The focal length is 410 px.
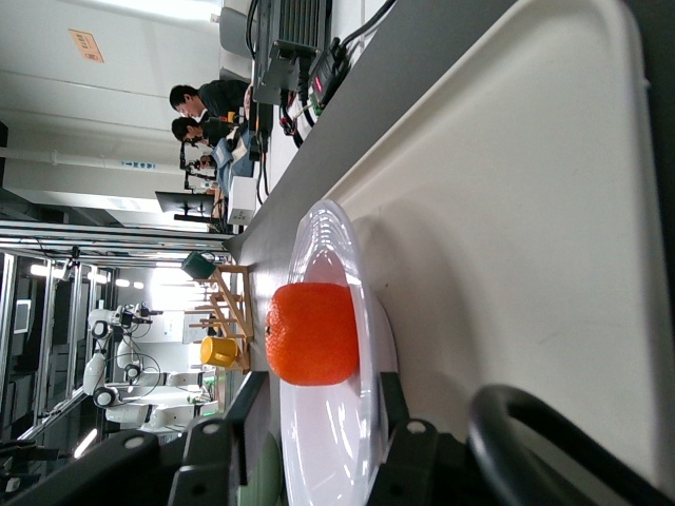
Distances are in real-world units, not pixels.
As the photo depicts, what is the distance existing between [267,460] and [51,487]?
473 mm

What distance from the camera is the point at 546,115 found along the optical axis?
0.13 meters

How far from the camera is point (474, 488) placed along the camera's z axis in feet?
0.34

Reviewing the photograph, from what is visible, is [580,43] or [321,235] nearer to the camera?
[580,43]

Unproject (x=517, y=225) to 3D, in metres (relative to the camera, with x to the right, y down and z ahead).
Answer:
(0.061, -0.010, 0.141)

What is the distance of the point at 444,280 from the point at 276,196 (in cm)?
56.0

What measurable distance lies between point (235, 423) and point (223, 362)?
2.965 ft

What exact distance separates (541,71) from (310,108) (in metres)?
0.36

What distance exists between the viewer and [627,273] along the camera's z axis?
10.1 cm

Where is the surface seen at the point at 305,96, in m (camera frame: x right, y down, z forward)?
(-0.040, -0.179, 0.460)

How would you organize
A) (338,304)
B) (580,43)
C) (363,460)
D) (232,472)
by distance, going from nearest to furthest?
(232,472), (580,43), (363,460), (338,304)

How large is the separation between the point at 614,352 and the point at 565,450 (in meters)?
0.03

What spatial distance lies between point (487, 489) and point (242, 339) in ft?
3.26

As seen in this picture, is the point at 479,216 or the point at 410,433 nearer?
the point at 410,433

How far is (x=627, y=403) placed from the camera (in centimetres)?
9.9

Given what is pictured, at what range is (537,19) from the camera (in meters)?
0.13

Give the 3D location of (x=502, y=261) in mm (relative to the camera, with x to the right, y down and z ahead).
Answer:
(58, 3, 147)

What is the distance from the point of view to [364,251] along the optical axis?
280 mm

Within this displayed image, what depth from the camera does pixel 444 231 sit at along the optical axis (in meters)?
0.18

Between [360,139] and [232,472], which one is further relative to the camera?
[360,139]

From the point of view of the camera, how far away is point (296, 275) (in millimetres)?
325

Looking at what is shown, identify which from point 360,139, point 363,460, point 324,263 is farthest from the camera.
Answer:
point 360,139

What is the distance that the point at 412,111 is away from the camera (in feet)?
0.64
